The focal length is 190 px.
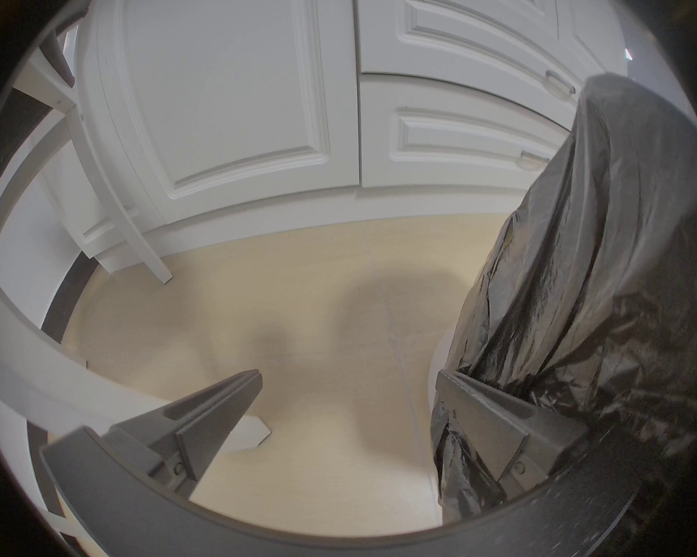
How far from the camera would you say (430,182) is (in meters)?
0.331

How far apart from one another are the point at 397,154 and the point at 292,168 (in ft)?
0.570

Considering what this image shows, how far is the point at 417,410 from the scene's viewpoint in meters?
0.182

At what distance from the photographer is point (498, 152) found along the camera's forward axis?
278mm

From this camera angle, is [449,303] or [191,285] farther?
[191,285]

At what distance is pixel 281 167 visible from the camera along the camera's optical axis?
277 millimetres

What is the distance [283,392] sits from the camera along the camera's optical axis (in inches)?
7.85

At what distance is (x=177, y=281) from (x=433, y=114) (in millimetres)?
559

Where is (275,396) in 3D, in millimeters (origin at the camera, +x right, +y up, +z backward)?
(-86, -139, -196)

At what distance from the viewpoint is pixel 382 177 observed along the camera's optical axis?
1.032 feet

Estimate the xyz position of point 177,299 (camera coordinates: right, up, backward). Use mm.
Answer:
(-320, -39, -288)

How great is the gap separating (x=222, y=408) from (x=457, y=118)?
1.404 feet

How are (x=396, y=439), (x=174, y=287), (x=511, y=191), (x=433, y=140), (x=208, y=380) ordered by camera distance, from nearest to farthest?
(x=396, y=439), (x=208, y=380), (x=433, y=140), (x=174, y=287), (x=511, y=191)

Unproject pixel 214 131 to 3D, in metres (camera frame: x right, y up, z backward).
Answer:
(-0.200, 0.220, -0.207)

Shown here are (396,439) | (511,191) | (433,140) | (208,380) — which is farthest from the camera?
(511,191)

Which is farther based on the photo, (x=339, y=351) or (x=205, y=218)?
(x=205, y=218)

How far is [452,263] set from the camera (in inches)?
12.37

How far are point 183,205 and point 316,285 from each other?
0.993ft

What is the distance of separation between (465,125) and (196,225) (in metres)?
0.541

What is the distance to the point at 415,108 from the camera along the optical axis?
0.224 meters

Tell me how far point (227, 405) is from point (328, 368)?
168 mm

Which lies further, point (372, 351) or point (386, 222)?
point (386, 222)

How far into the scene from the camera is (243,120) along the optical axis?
0.207 m
